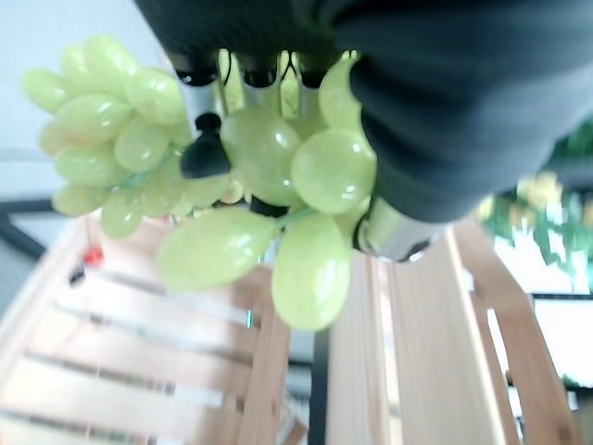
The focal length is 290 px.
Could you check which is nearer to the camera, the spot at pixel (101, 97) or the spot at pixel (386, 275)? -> The spot at pixel (101, 97).
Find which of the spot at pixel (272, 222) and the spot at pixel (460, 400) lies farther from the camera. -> The spot at pixel (460, 400).
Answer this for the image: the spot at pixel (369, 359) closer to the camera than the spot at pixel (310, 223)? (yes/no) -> No.
